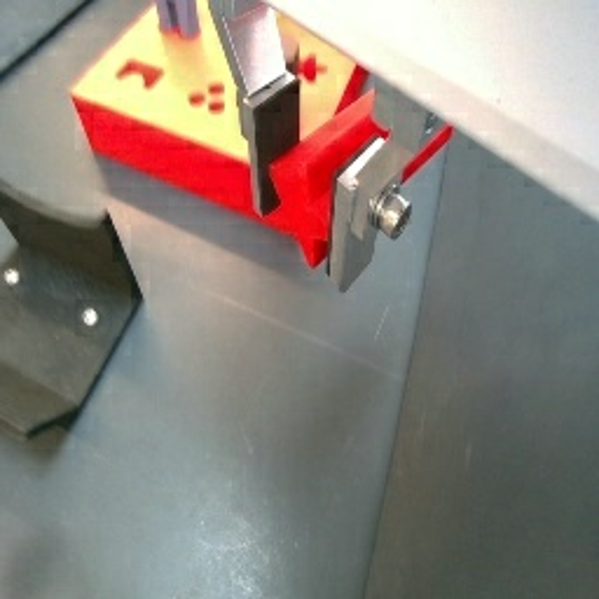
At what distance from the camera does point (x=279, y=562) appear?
21.5 cm
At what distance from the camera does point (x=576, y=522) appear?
15.0 cm
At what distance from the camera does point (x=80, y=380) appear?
25.4 cm
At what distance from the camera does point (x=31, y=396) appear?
23.7 cm
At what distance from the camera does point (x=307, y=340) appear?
28.0 cm
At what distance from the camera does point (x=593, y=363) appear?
17.6 cm
